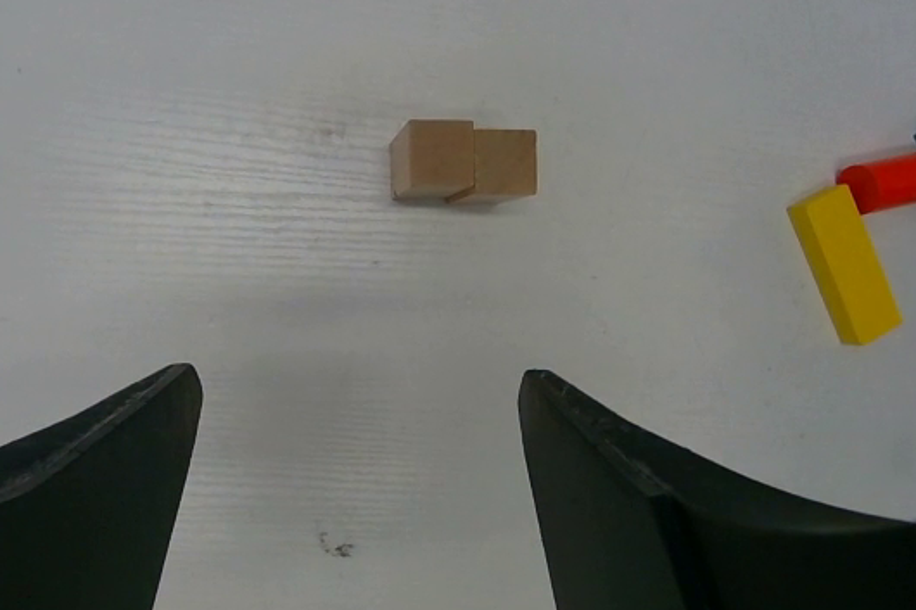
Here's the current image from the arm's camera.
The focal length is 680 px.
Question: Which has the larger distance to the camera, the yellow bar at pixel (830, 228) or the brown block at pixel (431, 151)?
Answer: The yellow bar

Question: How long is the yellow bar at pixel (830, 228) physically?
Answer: Approx. 7.6 cm

